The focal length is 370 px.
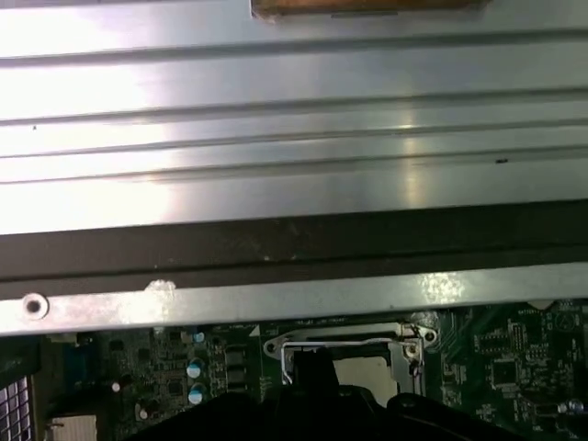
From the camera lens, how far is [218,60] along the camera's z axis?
0.237m

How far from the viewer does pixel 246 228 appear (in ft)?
0.211

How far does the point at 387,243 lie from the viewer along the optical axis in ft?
0.214

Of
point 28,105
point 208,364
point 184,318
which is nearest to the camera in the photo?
point 184,318

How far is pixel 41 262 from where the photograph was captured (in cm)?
6.4

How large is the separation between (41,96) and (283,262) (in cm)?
24.9

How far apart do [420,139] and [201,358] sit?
199 mm

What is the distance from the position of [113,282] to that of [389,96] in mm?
223

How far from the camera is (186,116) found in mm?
239

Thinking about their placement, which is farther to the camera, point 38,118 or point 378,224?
point 38,118

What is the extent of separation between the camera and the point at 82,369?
0.672 feet

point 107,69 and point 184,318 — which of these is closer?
point 184,318

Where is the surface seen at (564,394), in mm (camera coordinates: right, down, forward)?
(165, 103, 219)

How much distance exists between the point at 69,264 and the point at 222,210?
0.182 meters

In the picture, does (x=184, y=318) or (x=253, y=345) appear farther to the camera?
(x=253, y=345)

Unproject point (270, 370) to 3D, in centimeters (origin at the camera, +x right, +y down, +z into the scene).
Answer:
(-1.3, 8.6, 21.4)

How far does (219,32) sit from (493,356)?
0.266 metres

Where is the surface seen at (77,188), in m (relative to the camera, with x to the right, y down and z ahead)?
(-0.144, -0.024, 0.243)

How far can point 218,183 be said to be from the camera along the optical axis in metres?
0.245

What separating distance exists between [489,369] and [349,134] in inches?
6.73

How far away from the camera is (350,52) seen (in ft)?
0.786

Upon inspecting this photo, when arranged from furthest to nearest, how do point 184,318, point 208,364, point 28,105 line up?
1. point 28,105
2. point 208,364
3. point 184,318

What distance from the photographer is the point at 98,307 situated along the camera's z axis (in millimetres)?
65
